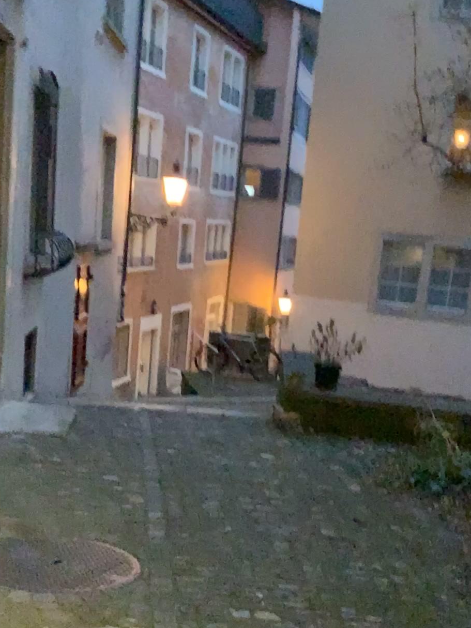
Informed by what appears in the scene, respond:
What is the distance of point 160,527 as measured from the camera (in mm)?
4152

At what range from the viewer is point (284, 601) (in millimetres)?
3299

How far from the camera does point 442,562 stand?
4.01 m

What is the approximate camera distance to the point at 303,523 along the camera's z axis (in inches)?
177

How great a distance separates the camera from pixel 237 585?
3423mm

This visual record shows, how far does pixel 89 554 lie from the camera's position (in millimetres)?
3535

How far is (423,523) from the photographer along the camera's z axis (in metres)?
4.80

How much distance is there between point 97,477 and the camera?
4.67 metres
